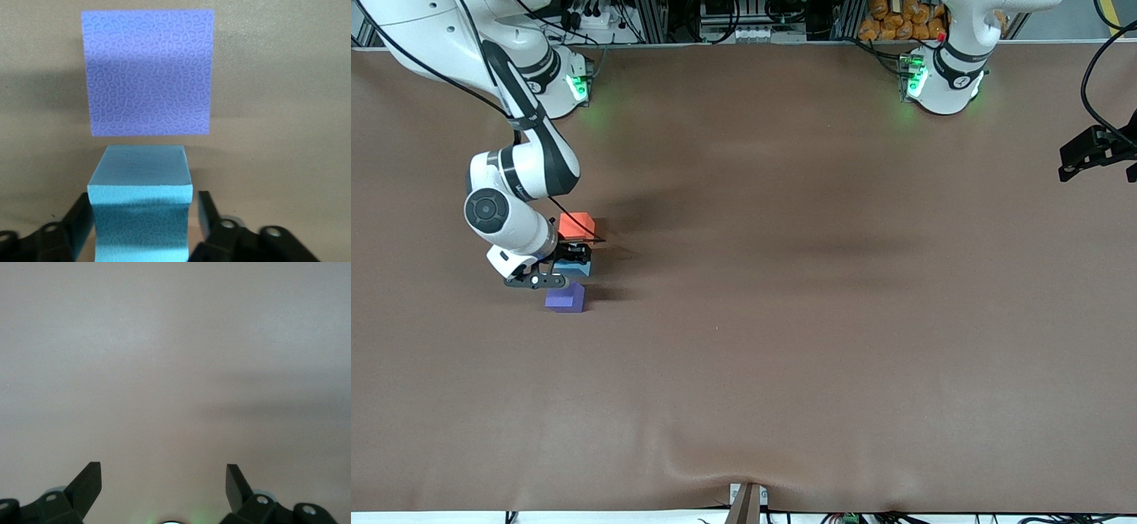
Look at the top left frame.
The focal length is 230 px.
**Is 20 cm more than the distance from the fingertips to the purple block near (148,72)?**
yes

